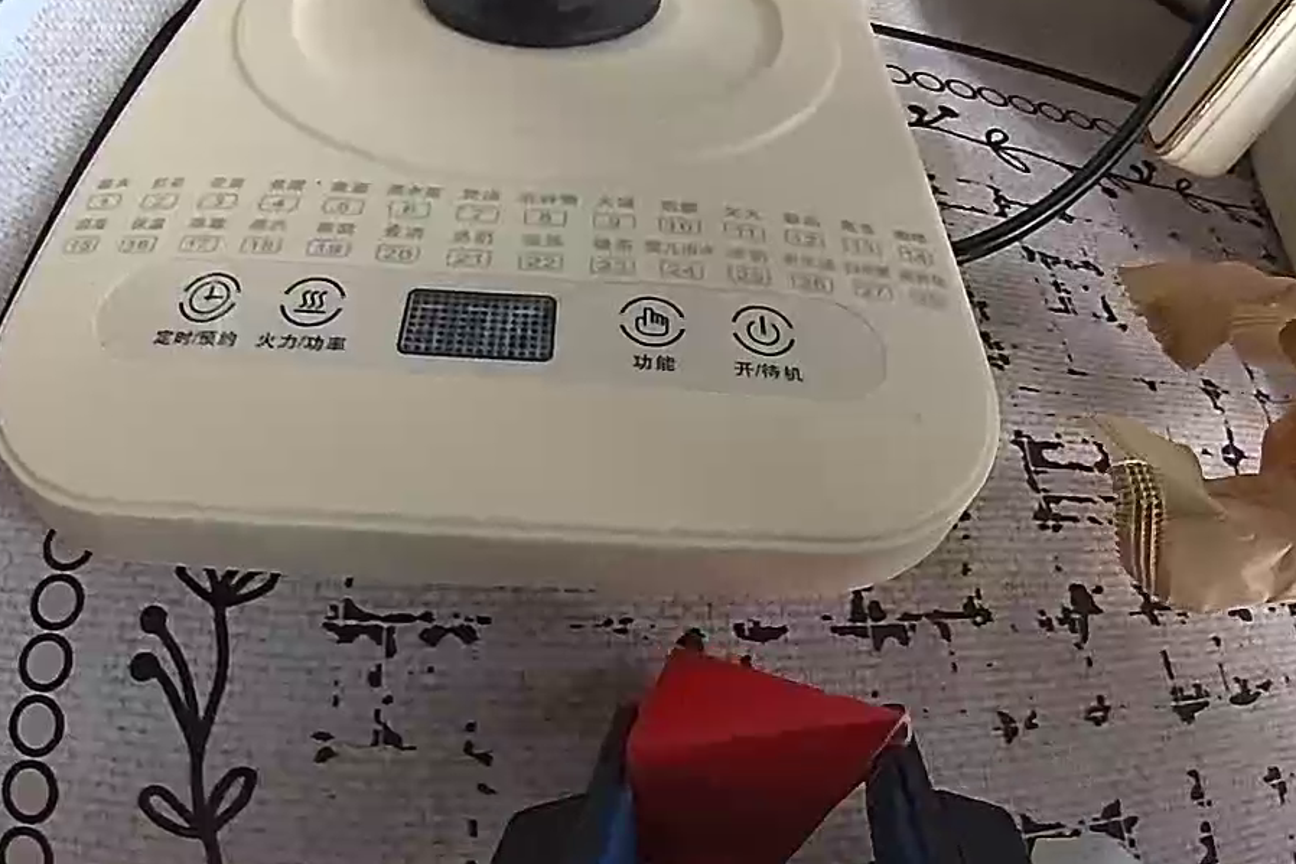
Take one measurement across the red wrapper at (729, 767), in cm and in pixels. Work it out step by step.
Actual size ≈ 2.8 cm
Opposite edges: (646, 692), (808, 838)
Apparent size = √((808 - 646)² + (838 - 692)²) = 218 px
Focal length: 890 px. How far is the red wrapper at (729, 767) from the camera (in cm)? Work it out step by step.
Depth = focal length · actual size / apparent size = 890 · 2.8 / 218 = 11.4 cm
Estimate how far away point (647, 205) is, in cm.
15.0
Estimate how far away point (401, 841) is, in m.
0.114
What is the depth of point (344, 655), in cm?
12.6
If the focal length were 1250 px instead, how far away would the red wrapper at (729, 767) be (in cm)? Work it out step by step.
Depth = focal length · actual size / apparent size = 1250 · 2.8 / 218 = 16.1 cm
